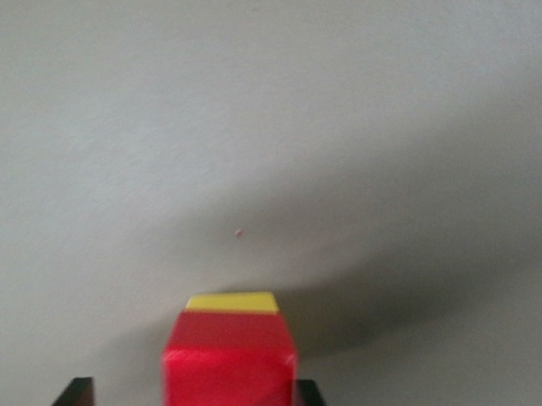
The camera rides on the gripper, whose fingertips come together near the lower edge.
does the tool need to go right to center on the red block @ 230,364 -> yep
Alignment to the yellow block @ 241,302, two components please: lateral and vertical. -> right: 2.2 centimetres / up: 2.1 centimetres
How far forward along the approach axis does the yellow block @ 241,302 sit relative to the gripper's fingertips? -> approx. 6.8 centimetres
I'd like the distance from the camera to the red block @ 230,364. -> approx. 15.4 centimetres
